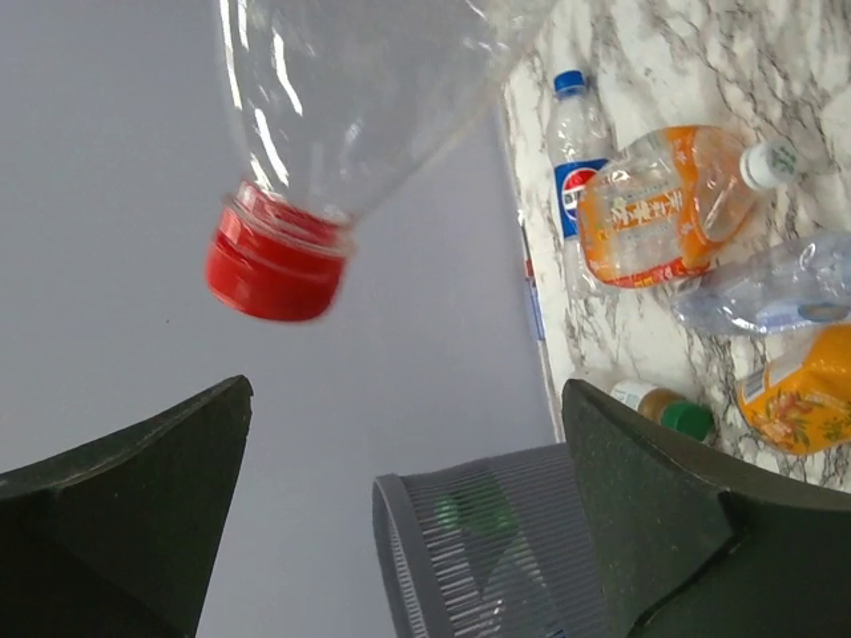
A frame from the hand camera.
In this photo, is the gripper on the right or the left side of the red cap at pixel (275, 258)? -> right
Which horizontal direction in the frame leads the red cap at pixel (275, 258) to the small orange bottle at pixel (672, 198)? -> right
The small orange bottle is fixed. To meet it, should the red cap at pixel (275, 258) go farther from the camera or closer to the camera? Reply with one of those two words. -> farther
